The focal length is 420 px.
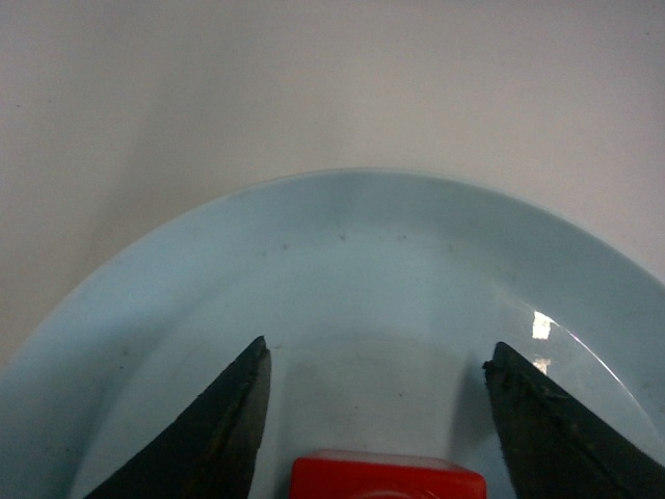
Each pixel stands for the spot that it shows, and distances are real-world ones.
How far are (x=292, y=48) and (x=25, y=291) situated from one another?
0.125m

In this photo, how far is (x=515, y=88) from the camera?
148mm

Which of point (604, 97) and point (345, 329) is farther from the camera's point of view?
point (604, 97)

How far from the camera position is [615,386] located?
0.102 m

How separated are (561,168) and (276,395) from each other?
0.111m

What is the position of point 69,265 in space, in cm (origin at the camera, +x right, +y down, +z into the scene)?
(-8.3, 0.3, 12.6)

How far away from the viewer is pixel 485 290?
0.112 meters

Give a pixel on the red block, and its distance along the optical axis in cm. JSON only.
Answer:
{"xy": [387, 478], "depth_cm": 8.9}

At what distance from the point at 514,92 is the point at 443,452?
12.3 centimetres

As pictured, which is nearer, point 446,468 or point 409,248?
point 446,468

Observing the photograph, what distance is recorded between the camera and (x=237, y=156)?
0.140m

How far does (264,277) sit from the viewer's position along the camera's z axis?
0.380ft

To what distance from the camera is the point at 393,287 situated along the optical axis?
0.114 meters

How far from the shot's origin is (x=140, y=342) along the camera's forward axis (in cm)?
11.0

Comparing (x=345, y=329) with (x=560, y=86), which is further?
(x=560, y=86)

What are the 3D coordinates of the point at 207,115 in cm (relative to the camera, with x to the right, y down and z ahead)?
(-4.8, -5.1, 14.9)

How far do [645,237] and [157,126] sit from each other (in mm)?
163

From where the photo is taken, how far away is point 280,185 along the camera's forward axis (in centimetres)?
11.4
